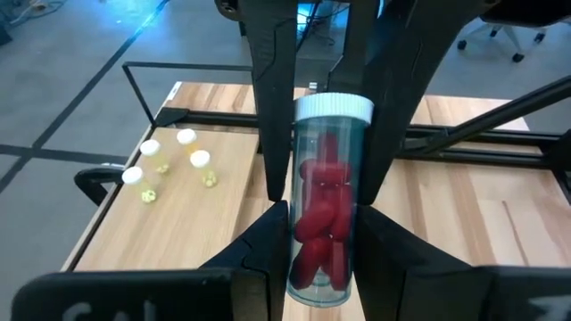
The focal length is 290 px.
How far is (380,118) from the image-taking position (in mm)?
91

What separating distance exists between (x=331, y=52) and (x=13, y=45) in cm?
277.5

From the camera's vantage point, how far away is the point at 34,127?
1.851m

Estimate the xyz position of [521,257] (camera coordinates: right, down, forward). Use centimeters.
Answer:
(33.3, 13.4, 40.8)

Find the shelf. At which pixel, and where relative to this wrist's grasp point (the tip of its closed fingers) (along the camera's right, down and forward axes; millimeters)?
(193, 222), offset (-146, 65, 302)

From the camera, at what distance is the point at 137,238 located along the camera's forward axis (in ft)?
1.307

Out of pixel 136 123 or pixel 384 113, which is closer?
pixel 384 113

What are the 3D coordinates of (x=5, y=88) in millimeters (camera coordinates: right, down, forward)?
(-2103, -556, 2131)

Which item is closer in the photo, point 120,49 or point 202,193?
point 202,193

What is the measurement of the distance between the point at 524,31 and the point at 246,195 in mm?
2919

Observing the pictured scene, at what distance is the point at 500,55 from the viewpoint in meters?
2.122

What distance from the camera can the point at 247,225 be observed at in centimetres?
45.6

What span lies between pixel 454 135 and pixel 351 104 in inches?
18.13

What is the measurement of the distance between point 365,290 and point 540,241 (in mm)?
492

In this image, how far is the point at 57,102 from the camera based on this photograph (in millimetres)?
2001

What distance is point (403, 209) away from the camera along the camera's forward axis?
46.3 cm

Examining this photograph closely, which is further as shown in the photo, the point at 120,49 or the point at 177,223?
the point at 120,49

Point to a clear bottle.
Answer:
[323, 201]

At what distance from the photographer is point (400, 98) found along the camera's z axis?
0.089m
